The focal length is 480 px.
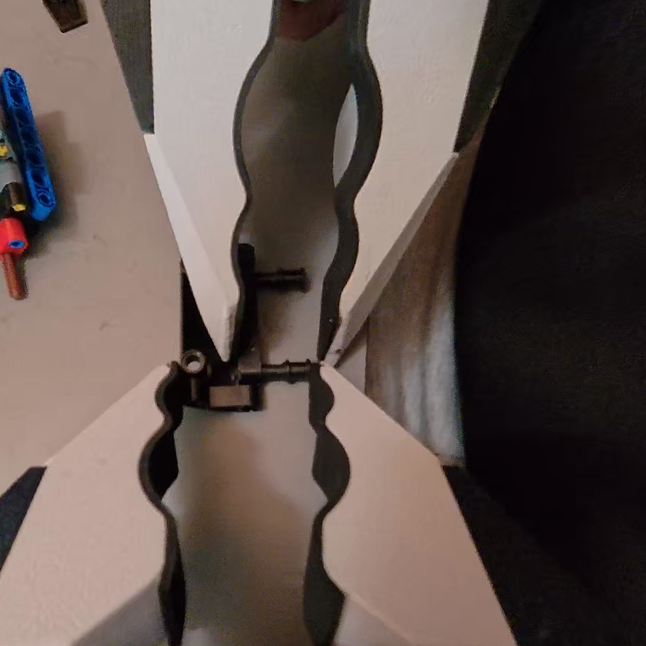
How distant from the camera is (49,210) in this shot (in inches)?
6.40

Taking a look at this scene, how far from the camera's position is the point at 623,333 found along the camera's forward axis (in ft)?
0.462

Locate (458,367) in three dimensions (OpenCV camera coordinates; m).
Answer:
(0.046, 0.018, 0.178)

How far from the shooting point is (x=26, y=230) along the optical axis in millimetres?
171

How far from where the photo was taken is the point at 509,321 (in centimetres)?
16.4

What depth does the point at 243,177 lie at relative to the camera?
12.1 centimetres

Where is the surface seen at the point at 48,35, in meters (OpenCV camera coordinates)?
(-0.119, -0.118, 0.214)

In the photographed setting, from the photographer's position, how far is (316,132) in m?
0.199

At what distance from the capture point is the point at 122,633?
5.5 centimetres

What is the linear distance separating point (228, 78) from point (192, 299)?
6.6 centimetres

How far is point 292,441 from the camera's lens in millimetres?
145

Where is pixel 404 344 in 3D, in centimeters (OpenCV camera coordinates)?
(2.9, 1.1, 19.0)

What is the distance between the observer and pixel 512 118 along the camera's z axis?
0.198 meters
